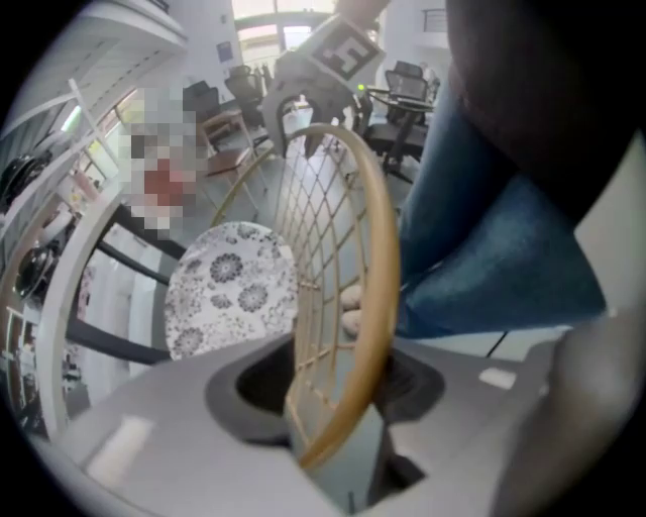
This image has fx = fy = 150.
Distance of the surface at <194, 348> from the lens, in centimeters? 25.5 cm
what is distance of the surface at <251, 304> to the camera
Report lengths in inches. 12.9 in
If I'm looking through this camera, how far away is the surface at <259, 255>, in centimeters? 37.9 cm
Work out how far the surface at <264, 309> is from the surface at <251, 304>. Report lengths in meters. 0.041 m
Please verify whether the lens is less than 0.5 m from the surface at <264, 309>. Yep
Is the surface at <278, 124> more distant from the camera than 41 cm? Nope
